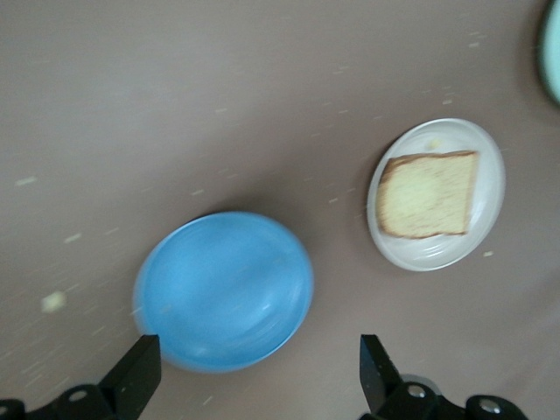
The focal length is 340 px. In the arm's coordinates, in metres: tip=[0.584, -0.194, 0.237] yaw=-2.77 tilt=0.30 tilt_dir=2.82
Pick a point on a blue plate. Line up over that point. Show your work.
Blue plate: pixel (224, 288)
Going straight down, the gripper lands at: (225, 215)
Error right in the picture ≈ -0.007 m
Error up in the picture ≈ -0.094 m
Picture right, in the arm's axes = (cos(yaw), sin(yaw)) = (cos(-2.77), sin(-2.77)) = (-0.932, -0.363)
Picture up, in the arm's axes = (-sin(yaw), cos(yaw)) = (0.363, -0.932)
Move = error right × picture right + error up × picture up = -0.007 × (-0.932, -0.363) + (-0.094) × (0.363, -0.932) = (-0.028, 0.090) m
New position = tip + move = (0.584, -0.194) + (-0.028, 0.090) = (0.556, -0.104) m
Distance to move = √((-0.028)² + 0.090²) = 0.094 m
Lined up before the move (within 0.02 m)? 0.094 ≥ 0.02, so no
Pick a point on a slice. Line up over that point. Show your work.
Slice: pixel (424, 192)
Going straight down, the gripper lands at: (225, 215)
Error right in the picture ≈ 0.252 m
Error up in the picture ≈ 0.009 m
Picture right, in the arm's axes = (cos(yaw), sin(yaw)) = (cos(-2.77), sin(-2.77)) = (-0.932, -0.363)
Picture up, in the arm's axes = (-sin(yaw), cos(yaw)) = (0.363, -0.932)
Move = error right × picture right + error up × picture up = 0.252 × (-0.932, -0.363) + 0.009 × (0.363, -0.932) = (-0.232, -0.100) m
New position = tip + move = (0.584, -0.194) + (-0.232, -0.100) = (0.352, -0.294) m
Distance to move = √((-0.232)² + (-0.100)²) = 0.253 m
Lined up before the move (within 0.02 m)? 0.253 ≥ 0.02, so no
